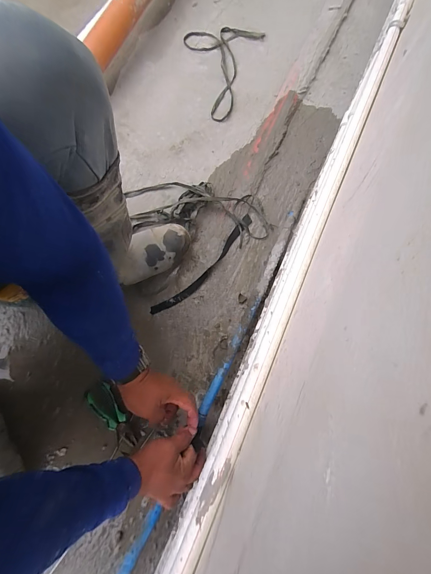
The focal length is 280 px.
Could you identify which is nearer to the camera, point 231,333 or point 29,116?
point 29,116

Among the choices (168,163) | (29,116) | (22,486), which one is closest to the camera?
(29,116)

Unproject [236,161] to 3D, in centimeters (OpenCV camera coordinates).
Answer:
(6.4, -37.3, 79.4)

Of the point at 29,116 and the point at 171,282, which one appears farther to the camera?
the point at 171,282

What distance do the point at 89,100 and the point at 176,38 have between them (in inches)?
32.68

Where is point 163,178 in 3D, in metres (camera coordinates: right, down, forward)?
(-0.148, -0.315, 0.787)

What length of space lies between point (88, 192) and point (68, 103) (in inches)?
5.06

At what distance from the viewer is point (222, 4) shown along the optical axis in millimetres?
927

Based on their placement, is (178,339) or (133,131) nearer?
(178,339)

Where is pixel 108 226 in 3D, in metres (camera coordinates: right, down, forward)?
(-0.196, -0.116, 0.522)

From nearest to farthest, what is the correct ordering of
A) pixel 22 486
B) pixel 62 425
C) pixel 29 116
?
pixel 29 116 < pixel 22 486 < pixel 62 425

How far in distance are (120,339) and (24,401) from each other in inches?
18.14

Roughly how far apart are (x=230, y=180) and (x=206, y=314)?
38.7 cm

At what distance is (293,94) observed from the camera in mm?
811

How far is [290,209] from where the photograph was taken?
0.738 m

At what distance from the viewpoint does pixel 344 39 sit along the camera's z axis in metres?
0.888

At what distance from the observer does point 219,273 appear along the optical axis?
72.2 centimetres

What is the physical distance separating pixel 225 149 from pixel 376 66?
16.40 inches

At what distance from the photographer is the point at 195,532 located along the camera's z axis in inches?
15.04

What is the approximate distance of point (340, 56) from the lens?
857 millimetres

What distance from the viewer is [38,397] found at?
750 millimetres

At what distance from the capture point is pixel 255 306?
2.114ft

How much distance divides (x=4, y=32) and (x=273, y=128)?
26.77 inches
